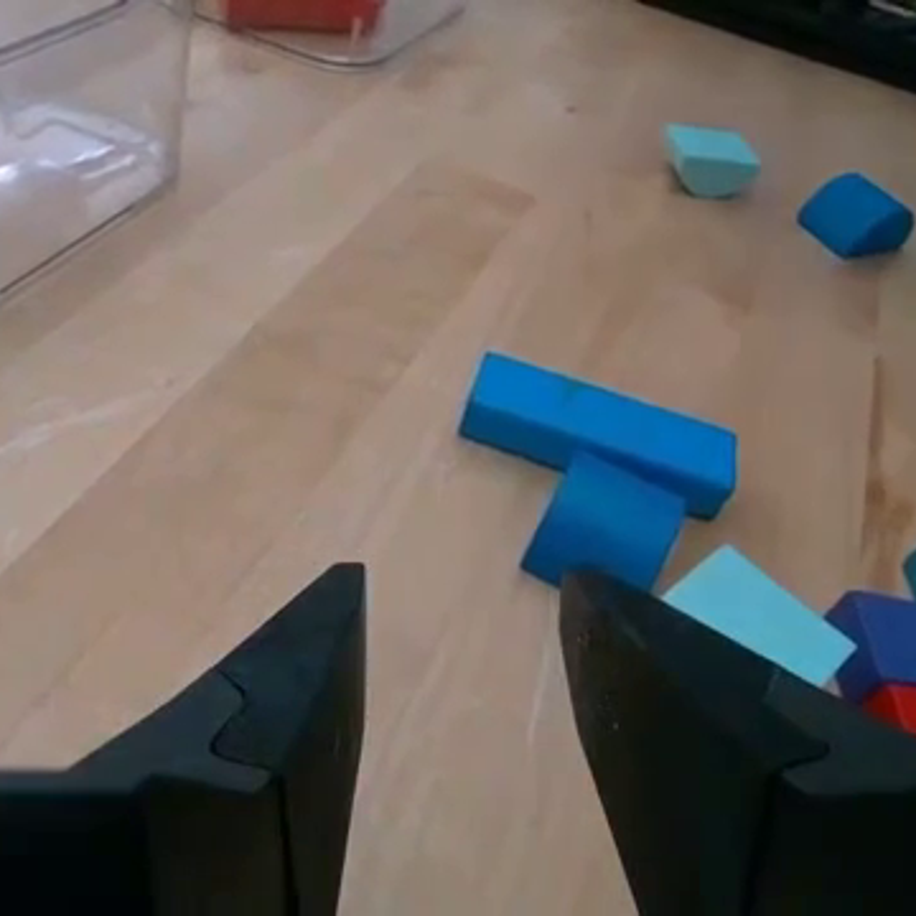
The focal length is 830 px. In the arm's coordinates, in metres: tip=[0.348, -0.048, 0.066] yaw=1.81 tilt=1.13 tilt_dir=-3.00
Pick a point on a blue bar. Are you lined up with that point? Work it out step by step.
Blue bar: at (601, 433)
Going straight down, the gripper lands at: (357, 817)
Error right in the picture ≈ 0.060 m
Error up in the picture ≈ 0.100 m
Picture right, in the arm's axes = (cos(yaw), sin(yaw)) = (cos(1.81), sin(1.81)) = (-0.237, 0.972)
Picture up, in the arm's axes = (-sin(yaw), cos(yaw)) = (-0.972, -0.237)
Move = error right · picture right + error up · picture up = 0.060 · (-0.237, 0.972) + 0.100 · (-0.972, -0.237) = (-0.111, 0.035) m
Goal = tip + move = (0.348, -0.048) + (-0.111, 0.035) = (0.237, -0.013) m
Length of the move = √((-0.111)² + 0.035²) = 0.116 m
Lined up (within 0.02 m)? 0.116 ≥ 0.02, so no
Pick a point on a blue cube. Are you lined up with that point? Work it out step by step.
Blue cube: at (604, 520)
Going straight down, the gripper lands at: (357, 817)
Error right in the picture ≈ 0.054 m
Error up in the picture ≈ 0.066 m
Picture right, in the arm's axes = (cos(yaw), sin(yaw)) = (cos(1.81), sin(1.81)) = (-0.237, 0.972)
Picture up, in the arm's axes = (-sin(yaw), cos(yaw)) = (-0.972, -0.237)
Move = error right · picture right + error up · picture up = 0.054 · (-0.237, 0.972) + 0.066 · (-0.972, -0.237) = (-0.077, 0.037) m
Goal = tip + move = (0.348, -0.048) + (-0.077, 0.037) = (0.271, -0.011) m
Length of the move = √((-0.077)² + 0.037²) = 0.085 m
Lined up (within 0.02 m)? 0.085 ≥ 0.02, so no
